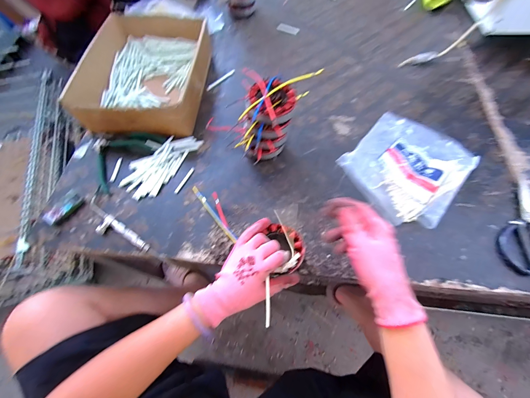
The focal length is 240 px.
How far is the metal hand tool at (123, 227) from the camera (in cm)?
44.1
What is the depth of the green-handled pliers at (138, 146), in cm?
51.6
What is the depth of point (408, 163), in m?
0.437
